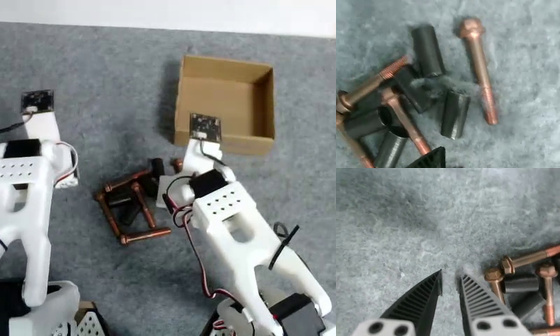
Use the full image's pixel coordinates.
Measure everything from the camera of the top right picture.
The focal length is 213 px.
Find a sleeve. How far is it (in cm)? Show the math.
Pixel: (455, 113)
Edge pixels: (449, 138), (459, 92)
Size in the image = sqrt((459 - 449)^2 + (138 - 92)^2) = 47 px
Physical size ≈ 3.4 cm
Depth = focal length * physical size / size in the image = 213 * 3.4 / 47 = 15.4 cm
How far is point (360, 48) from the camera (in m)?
0.172
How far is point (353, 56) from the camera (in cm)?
17.4
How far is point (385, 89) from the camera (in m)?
0.174
